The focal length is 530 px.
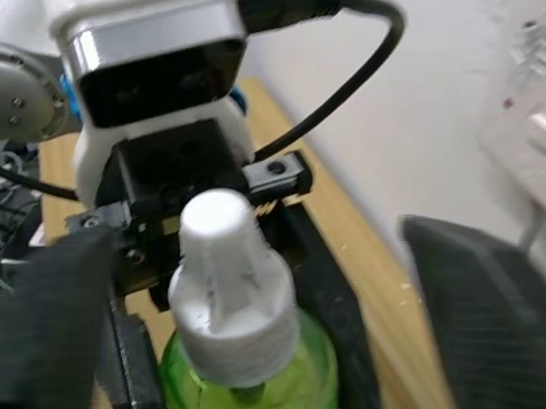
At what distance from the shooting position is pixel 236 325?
105 millimetres

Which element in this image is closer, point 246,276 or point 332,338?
point 246,276

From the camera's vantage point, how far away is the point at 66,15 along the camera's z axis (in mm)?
114

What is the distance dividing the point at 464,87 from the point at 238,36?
0.230 m

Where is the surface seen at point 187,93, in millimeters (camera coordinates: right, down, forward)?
(-24, -31, 144)

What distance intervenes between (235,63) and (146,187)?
0.045 metres

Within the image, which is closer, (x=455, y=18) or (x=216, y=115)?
(x=216, y=115)

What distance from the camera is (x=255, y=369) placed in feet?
0.368

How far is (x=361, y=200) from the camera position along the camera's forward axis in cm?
50.7

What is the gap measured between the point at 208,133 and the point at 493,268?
0.100m

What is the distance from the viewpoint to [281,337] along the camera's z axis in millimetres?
111

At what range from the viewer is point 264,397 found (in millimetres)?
119

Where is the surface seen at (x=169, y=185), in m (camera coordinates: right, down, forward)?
(-0.031, -0.006, 0.154)

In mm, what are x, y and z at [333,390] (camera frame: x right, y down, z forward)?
(14, 44, 128)

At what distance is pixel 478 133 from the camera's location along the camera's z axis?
0.910ft

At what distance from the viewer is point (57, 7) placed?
0.374 feet

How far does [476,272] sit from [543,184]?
18.6 centimetres

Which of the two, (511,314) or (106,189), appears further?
(106,189)

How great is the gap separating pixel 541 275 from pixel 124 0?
100mm

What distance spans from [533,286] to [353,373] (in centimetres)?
7.0

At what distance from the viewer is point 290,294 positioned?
111mm

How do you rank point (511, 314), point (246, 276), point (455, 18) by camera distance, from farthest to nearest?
point (455, 18), point (246, 276), point (511, 314)

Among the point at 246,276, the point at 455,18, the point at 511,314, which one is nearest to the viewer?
the point at 511,314
